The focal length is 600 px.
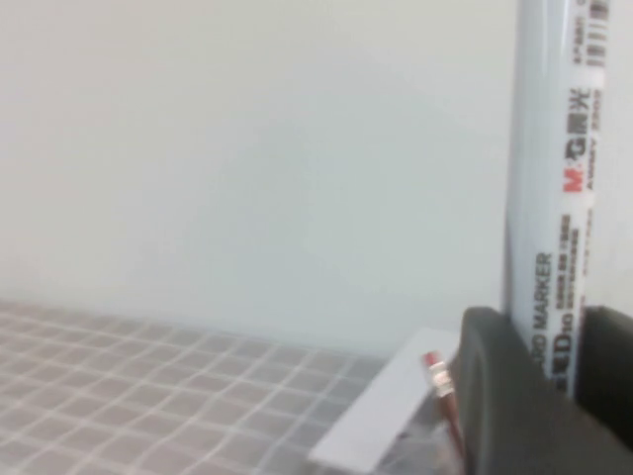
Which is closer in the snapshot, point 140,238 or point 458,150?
point 458,150

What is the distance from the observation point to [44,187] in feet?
2.748

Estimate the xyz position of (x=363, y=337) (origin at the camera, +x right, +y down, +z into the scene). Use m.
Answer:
(0.063, 0.108, 0.683)

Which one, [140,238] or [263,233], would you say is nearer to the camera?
[263,233]

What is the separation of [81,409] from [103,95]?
0.369 metres

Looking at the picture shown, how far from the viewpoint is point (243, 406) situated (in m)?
0.601

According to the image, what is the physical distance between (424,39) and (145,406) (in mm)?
454

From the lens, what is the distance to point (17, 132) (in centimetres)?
82.0

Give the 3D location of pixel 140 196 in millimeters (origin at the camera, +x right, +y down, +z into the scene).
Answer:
(-215, -61, 769)

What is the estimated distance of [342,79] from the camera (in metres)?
0.591

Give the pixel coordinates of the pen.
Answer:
(554, 199)

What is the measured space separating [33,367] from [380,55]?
54.8 centimetres

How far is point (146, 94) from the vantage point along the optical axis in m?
0.703

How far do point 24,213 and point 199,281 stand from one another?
30.4cm

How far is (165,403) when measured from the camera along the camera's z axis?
2.045 feet

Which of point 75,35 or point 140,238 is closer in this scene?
point 75,35

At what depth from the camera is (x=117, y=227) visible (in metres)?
0.807

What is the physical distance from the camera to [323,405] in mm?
589
